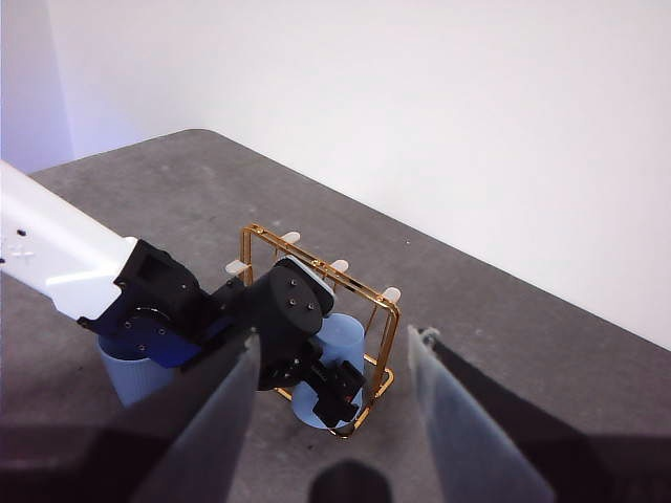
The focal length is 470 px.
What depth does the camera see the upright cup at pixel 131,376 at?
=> approximately 19.1 inches
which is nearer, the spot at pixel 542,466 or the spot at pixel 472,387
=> the spot at pixel 542,466
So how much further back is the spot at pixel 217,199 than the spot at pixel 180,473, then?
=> approximately 33.2 inches
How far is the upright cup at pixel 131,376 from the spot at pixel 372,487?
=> approximately 10.9 inches
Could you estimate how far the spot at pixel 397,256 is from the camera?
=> approximately 34.2 inches
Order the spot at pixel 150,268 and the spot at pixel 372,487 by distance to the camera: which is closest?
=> the spot at pixel 150,268
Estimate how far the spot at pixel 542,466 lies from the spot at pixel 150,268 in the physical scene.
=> approximately 13.6 inches
